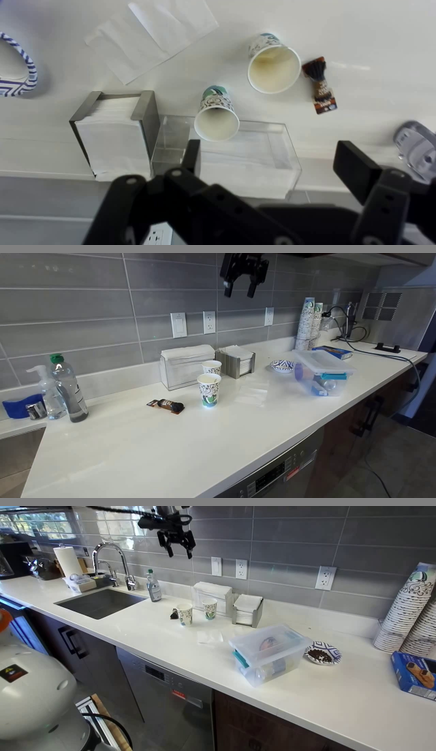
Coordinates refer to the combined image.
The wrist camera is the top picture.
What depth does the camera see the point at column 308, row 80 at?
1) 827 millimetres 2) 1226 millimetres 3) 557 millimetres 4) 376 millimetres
3

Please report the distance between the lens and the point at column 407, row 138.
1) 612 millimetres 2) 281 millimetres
1

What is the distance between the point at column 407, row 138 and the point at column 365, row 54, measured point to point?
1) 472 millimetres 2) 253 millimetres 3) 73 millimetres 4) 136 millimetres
2

